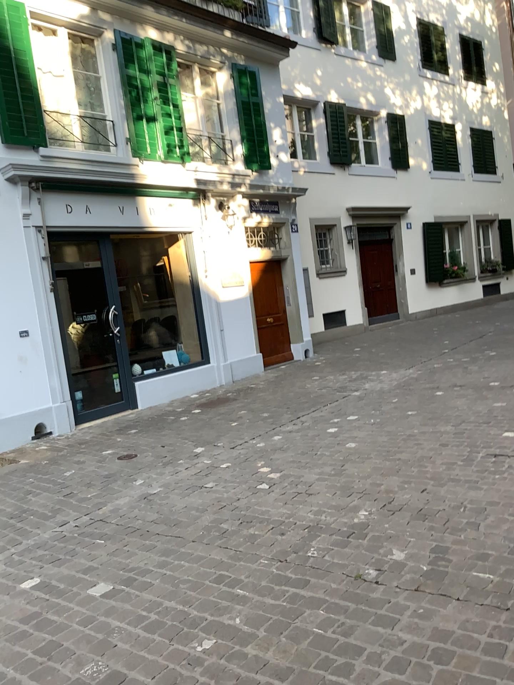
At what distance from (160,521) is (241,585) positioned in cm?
120

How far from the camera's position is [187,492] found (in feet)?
14.3

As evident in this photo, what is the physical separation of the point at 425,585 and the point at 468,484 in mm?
1277

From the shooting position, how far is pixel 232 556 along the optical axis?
309 cm

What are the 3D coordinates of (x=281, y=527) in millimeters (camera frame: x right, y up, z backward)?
(151, -1145, -3404)

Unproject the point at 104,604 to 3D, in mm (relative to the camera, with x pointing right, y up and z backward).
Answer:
(-733, -1307, -2768)

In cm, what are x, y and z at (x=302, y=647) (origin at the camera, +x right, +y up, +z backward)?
(18, -120, -219)

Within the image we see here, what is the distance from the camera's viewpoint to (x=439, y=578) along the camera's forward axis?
257cm

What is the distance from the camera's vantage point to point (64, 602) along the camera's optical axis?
2863 millimetres

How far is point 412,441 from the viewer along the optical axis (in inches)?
189

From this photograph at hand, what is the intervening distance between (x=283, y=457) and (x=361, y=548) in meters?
2.02

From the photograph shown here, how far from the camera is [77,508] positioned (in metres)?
4.30

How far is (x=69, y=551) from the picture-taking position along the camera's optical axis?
11.5 feet

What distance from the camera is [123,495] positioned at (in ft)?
14.7

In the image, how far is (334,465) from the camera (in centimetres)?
449
